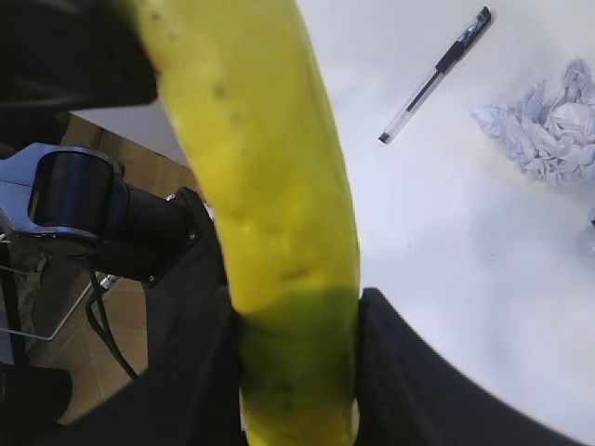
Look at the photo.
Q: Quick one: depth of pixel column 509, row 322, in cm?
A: 34.0 cm
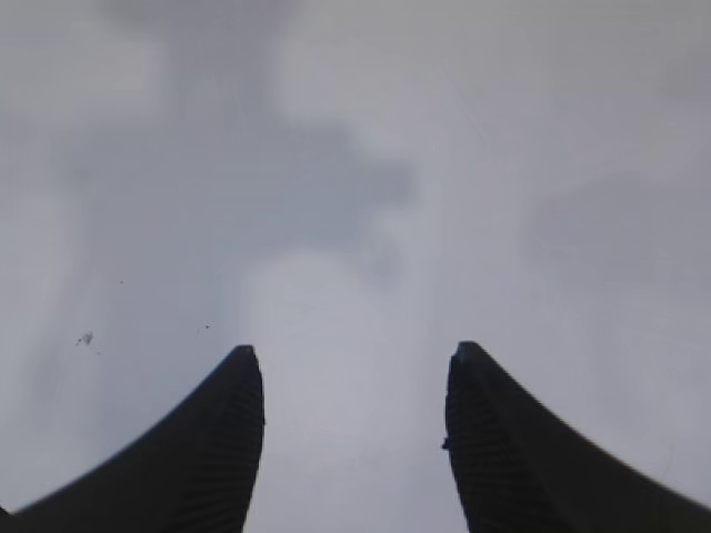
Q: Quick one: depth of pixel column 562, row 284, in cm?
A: 29.6 cm
